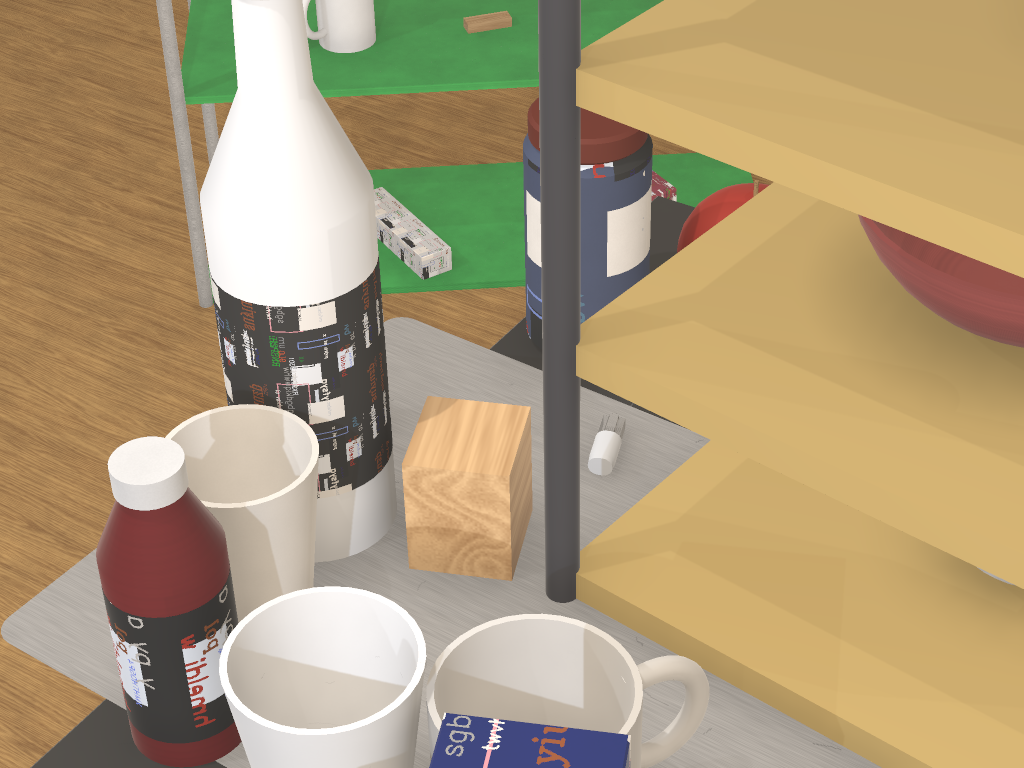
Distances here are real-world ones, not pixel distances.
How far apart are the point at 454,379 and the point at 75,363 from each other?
4.855ft

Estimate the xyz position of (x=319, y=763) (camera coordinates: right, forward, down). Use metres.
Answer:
(-0.073, 0.734, 0.144)

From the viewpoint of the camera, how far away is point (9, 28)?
3172 mm

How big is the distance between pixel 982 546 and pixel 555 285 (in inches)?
7.95

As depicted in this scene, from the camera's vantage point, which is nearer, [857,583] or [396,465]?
[857,583]

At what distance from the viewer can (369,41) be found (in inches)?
95.93

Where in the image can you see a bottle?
[167, 605]

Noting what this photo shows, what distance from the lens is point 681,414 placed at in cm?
79.8

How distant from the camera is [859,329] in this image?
826mm

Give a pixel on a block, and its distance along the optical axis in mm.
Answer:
[468,487], 890 mm

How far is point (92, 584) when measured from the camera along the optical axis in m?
0.924

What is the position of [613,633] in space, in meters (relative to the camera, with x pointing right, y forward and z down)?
(0.047, 0.891, 0.115)

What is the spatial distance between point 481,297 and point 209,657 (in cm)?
174.7

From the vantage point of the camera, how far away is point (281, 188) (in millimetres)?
816

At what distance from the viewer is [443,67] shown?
239.4 cm

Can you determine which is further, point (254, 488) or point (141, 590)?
point (254, 488)

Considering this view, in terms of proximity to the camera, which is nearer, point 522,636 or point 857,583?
point 522,636

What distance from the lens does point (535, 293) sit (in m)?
1.040

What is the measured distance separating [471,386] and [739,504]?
17.8 centimetres
